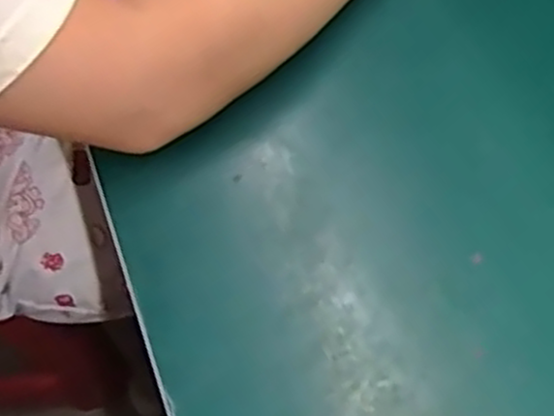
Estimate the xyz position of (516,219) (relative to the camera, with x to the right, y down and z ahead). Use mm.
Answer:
(150, 8, 442)

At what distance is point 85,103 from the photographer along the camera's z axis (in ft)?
1.411

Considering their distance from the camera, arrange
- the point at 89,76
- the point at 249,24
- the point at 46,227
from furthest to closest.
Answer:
the point at 46,227 → the point at 249,24 → the point at 89,76

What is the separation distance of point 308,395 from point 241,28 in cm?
22.2

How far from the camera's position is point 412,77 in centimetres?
49.1

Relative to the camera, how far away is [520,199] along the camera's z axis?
0.446m

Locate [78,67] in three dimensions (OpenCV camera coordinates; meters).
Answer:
(-0.105, -0.077, 0.416)

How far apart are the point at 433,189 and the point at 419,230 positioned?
3.1cm

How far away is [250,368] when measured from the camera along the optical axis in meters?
0.426

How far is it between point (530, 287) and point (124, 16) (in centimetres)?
28.6

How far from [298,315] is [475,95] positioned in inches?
7.43

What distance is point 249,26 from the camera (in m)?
0.462

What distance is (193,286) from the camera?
45.0 cm

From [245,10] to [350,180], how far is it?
0.412ft

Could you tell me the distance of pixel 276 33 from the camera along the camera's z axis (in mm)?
481

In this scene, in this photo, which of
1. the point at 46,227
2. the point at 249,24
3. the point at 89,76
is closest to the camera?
the point at 89,76

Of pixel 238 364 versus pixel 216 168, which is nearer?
pixel 238 364

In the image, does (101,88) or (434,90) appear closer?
(101,88)

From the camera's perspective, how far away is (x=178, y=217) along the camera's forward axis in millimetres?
465

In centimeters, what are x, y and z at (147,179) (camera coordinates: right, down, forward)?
(-7.8, -1.9, 47.9)

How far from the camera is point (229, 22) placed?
1.490 feet

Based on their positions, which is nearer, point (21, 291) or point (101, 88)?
point (101, 88)

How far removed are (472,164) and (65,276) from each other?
15.23 inches
